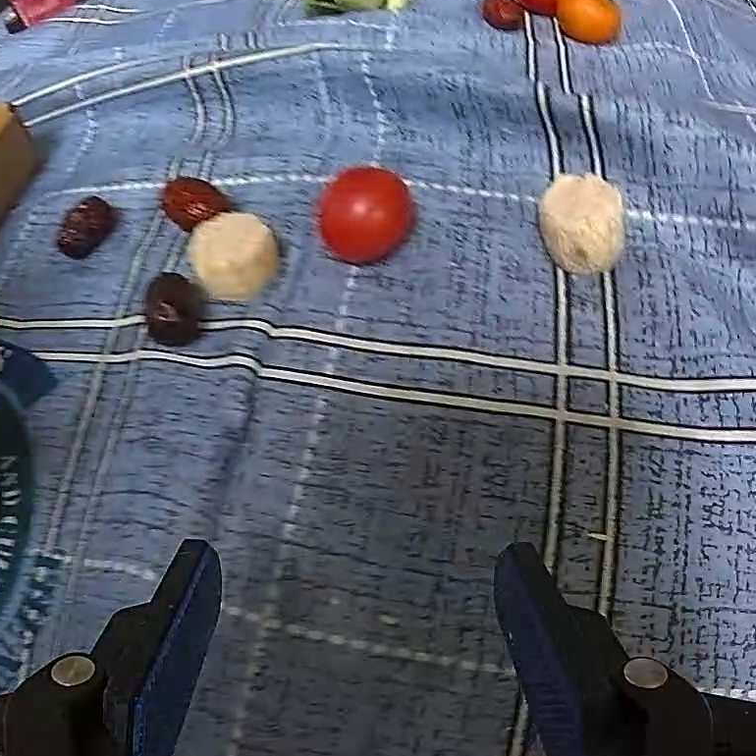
Suppose two copies of the pale cylindrical chunk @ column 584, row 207 slid sideways at the same speed in opposite directions. Which way, left or right, is the one that exits the photo last going?
=> Left.
To pass between the dark round fruit @ column 175, row 305 and the pale cylindrical chunk without going around either, which side of the dark round fruit @ column 175, row 305 should the fingers skim past, right or left?
=> Right.
Looking through the camera, which side of the dark round fruit @ column 175, row 305 does the tomato @ column 365, row 207 not sit on, left or right?
=> Left.
